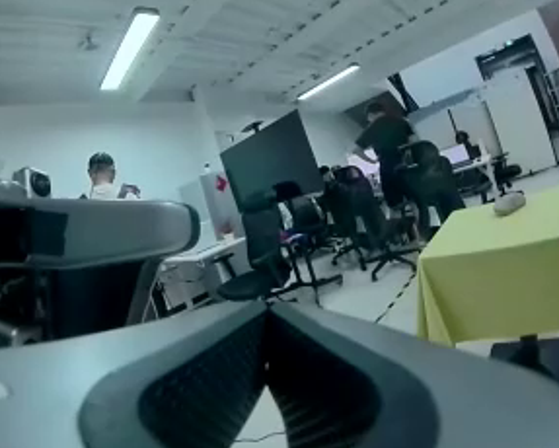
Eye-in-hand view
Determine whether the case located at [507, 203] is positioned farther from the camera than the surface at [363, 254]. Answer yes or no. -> No
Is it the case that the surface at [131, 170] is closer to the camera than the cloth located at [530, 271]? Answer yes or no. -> No
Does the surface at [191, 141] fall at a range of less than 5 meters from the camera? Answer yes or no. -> Yes
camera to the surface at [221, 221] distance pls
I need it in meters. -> Estimated at 3.099 meters.
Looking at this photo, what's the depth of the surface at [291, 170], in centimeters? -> The depth is 256.9 centimeters.
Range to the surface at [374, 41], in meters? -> It's 3.944 meters away.
